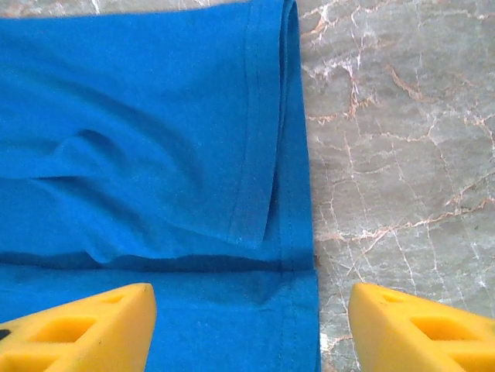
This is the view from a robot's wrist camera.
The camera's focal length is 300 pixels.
Input: Distance between end-effector fingertips and the cloth at pixel x=155, y=168?
(A) 16.3 cm
(B) 5.8 cm
(C) 9.7 cm
(D) 27.1 cm
Output: (C) 9.7 cm
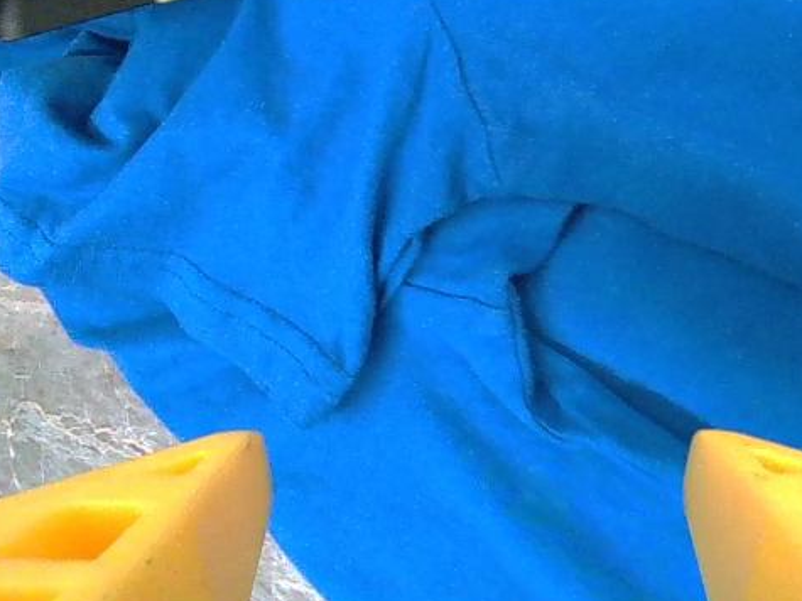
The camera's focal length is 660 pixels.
Input: Distance between end-effector fingertips and the cloth at pixel x=581, y=144?
(A) 8.5 cm
(B) 53.7 cm
(C) 29.0 cm
(D) 15.7 cm
Output: (A) 8.5 cm
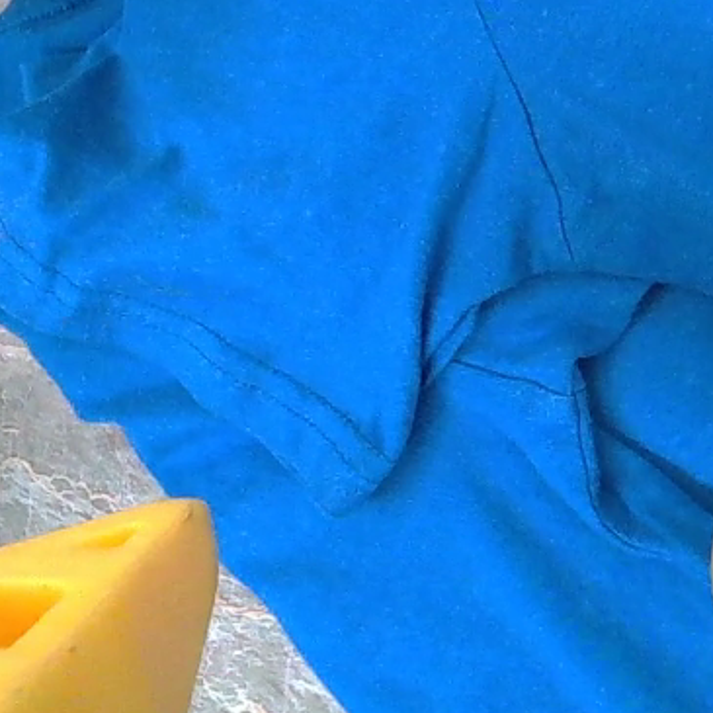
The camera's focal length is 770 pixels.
Input: Distance between end-effector fingertips and the cloth at pixel x=590, y=170?
(A) 9.8 cm
(B) 4.0 cm
(C) 6.2 cm
Output: (A) 9.8 cm
